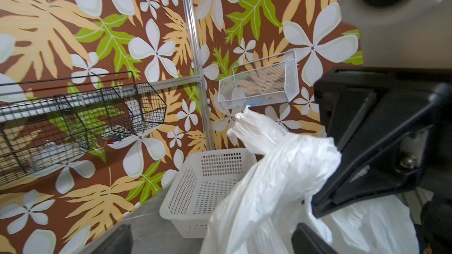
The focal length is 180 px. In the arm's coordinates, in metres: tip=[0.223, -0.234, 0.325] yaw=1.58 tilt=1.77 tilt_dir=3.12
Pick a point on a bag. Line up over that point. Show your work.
Bag: at (243, 223)
Going straight down, the gripper lands at: (213, 245)
Offset right in the image ≈ 0.018 m
Offset up in the image ≈ 0.000 m
Image right, in the arm's axes = (cos(yaw), sin(yaw)) = (cos(1.58), sin(1.58)) = (-0.009, 1.000)
Image up, in the arm's axes = (-sin(yaw), cos(yaw)) = (-1.000, -0.009)
Move = offset right × image right + offset up × image up = 0.018 × (-0.009, 1.000) + 0.000 × (-1.000, -0.009) = (0.000, 0.018) m
Target = tip + move = (0.223, -0.234) + (0.000, 0.018) = (0.223, -0.216) m
Distance to move = √(0.000² + 0.018²) = 0.018 m
Lined up before moving (within 0.02 m)? 0.018 < 0.02, so yes
